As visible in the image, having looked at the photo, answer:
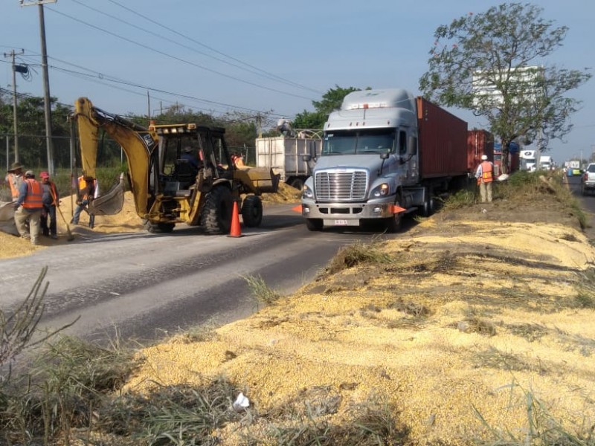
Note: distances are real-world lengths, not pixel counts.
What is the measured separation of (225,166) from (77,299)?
8.22 metres

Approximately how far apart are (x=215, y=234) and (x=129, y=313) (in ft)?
23.5

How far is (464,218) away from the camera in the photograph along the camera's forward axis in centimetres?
1470

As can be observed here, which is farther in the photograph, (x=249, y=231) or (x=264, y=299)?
(x=249, y=231)

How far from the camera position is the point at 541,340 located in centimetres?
452

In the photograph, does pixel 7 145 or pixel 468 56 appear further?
pixel 468 56

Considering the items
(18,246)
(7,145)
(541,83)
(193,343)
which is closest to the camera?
(193,343)

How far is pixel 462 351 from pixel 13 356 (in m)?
2.98

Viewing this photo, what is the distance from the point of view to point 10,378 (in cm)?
382

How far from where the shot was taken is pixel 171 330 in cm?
631

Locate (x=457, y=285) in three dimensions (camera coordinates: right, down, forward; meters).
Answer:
(1.80, 0.70, 6.67)

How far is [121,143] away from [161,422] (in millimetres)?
10979

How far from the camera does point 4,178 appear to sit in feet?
63.8

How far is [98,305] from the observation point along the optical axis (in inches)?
295

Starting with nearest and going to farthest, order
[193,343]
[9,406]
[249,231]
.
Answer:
[9,406], [193,343], [249,231]

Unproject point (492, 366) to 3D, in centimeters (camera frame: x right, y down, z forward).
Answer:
(128, 94, 387)

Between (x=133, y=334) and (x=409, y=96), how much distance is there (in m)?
12.5

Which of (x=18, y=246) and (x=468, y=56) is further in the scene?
(x=468, y=56)

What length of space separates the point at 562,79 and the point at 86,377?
25420 mm

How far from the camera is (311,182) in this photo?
14.4 meters

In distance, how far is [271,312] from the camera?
593 centimetres

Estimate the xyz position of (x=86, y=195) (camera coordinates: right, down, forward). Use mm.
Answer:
(-5373, -692, 15031)

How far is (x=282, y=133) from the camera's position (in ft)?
95.6
